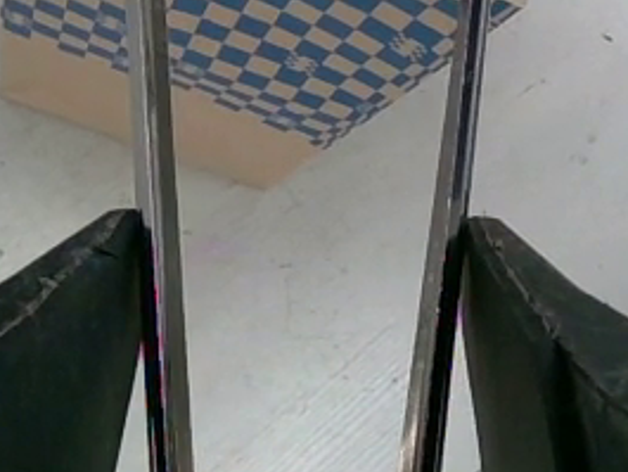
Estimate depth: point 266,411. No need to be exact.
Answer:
0.50 m
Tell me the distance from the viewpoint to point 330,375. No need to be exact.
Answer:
0.51 m
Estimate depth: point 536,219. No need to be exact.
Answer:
0.57 m
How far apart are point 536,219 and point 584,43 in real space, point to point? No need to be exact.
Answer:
0.13 m
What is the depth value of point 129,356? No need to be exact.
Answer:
0.14 m
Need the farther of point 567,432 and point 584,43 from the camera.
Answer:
point 584,43
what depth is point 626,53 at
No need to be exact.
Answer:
0.61 m
